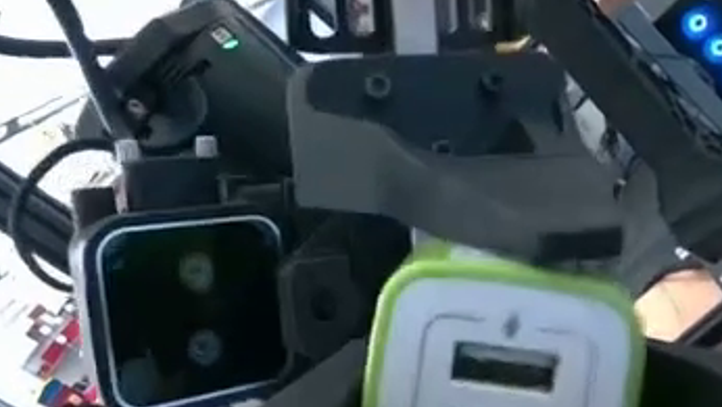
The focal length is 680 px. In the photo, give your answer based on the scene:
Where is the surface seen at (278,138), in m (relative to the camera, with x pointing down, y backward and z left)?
(-0.021, -0.232, 0.026)

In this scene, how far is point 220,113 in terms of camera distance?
0.232 meters

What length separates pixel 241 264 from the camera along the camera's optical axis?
0.577 ft

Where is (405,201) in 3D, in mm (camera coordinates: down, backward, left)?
(0, -115, -8)

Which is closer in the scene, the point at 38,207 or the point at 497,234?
the point at 497,234

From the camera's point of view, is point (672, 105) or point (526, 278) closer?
point (526, 278)

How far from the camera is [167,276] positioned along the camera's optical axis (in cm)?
17.0

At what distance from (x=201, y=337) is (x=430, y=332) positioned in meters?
0.107

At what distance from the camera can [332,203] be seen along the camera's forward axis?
138mm

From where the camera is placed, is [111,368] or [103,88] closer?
[111,368]

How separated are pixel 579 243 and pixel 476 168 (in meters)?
0.028

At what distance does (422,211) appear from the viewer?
0.353 ft

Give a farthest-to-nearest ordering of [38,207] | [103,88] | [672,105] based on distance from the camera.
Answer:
[38,207] → [672,105] → [103,88]

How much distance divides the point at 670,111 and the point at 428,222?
41.8 centimetres

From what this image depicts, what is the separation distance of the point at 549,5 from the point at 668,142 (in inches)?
5.02

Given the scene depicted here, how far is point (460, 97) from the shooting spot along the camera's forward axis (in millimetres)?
146

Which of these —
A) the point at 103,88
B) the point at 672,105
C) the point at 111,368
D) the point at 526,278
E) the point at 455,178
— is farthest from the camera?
the point at 672,105

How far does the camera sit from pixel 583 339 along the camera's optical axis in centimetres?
7.3

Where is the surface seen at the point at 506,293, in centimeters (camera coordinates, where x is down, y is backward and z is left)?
(1.0, -7.5, -1.6)

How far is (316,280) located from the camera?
0.544 feet

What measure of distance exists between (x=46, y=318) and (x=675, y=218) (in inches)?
174.55

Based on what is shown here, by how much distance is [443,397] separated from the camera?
7.7 centimetres

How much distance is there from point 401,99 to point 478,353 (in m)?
0.079
